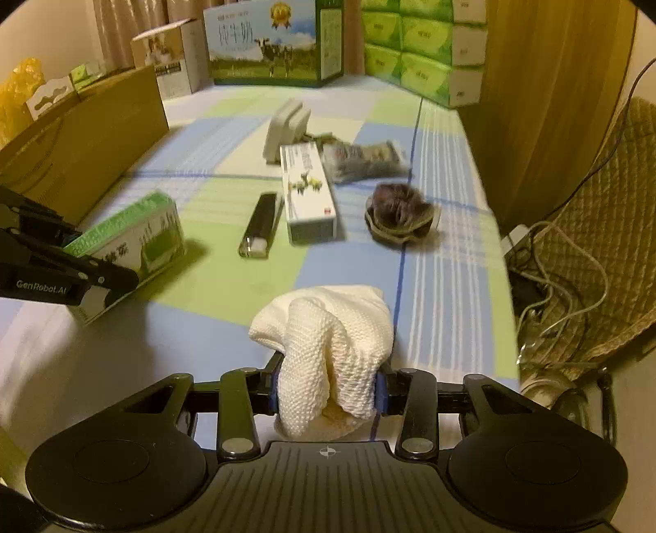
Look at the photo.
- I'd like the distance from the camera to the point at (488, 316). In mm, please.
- Roughly 201 mm from the viewpoint.
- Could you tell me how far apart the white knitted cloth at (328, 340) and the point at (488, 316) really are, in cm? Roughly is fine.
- 15 cm
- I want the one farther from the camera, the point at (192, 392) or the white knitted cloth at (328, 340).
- Looks like the white knitted cloth at (328, 340).
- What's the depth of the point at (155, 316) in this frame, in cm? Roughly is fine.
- About 21 cm from the camera.
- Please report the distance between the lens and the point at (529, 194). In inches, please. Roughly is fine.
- Around 27 in.
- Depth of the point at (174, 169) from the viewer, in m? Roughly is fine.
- The camera is 0.34 m from the point at (174, 169).
